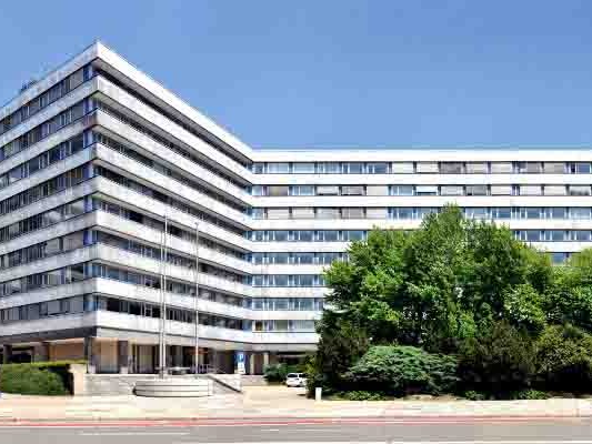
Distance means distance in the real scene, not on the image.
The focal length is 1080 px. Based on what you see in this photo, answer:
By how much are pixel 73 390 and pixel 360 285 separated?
2005cm

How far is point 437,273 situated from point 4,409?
2809 cm

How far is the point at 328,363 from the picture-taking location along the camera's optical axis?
5510 centimetres

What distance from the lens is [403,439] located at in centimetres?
2757

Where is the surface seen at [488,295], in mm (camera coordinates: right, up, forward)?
(11666, -4498, 64971)

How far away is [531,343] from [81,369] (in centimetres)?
3296

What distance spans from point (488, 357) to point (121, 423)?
2101 cm

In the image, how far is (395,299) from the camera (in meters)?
65.3

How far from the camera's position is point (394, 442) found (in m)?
26.5

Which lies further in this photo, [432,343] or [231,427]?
[432,343]

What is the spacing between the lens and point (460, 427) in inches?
1244

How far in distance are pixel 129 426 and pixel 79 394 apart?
37.9 m

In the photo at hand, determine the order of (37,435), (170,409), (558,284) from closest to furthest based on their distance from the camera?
(37,435) < (170,409) < (558,284)

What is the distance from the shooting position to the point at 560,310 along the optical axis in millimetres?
75632

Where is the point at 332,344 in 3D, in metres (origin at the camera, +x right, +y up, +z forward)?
(1.89, -6.32, 55.55)

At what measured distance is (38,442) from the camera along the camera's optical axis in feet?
92.6

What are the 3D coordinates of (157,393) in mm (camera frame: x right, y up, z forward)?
(-7794, -9684, 61710)

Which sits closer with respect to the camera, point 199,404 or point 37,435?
point 37,435

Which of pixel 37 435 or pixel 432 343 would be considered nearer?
pixel 37 435

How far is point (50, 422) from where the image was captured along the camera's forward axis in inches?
1493

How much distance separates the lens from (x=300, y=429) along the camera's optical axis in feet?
109

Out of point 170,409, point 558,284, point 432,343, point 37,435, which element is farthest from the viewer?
point 558,284

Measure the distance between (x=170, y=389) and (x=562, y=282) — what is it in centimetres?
3047
